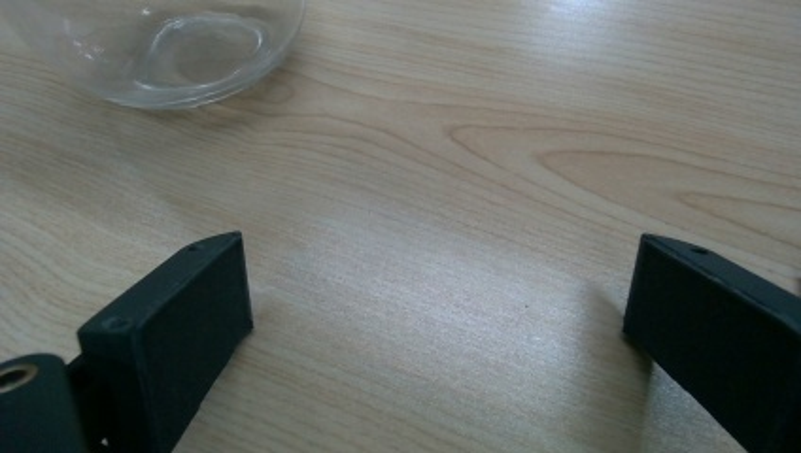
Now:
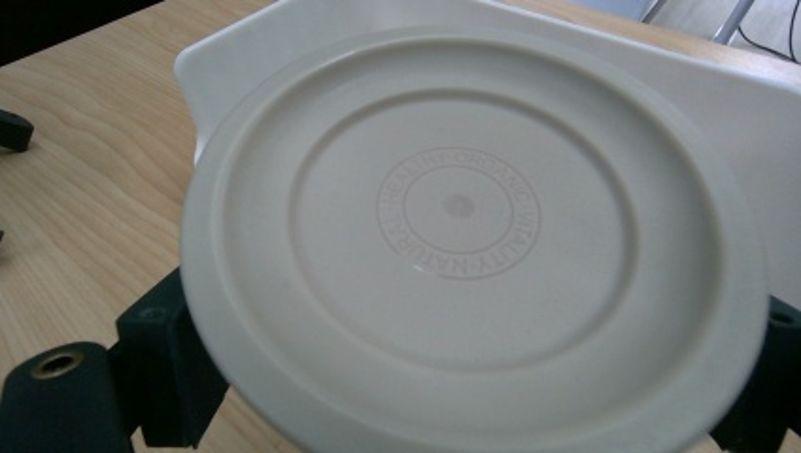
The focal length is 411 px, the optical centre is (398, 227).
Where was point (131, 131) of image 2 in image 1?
out of view
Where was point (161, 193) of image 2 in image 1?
out of view
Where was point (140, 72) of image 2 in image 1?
out of view
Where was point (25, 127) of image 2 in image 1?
out of view
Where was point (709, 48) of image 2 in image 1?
out of view
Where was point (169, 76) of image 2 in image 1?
out of view
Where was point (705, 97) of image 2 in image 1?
out of view
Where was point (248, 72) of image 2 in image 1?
out of view
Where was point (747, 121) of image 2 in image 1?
out of view
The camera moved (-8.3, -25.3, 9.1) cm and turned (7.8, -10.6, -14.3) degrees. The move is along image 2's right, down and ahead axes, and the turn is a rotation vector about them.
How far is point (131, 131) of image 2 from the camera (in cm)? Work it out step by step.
Match in image 1: out of view, so can't triangulate
Depth: about 28.6 cm
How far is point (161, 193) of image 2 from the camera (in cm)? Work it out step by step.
Match in image 1: out of view, so can't triangulate
Depth: about 24.8 cm
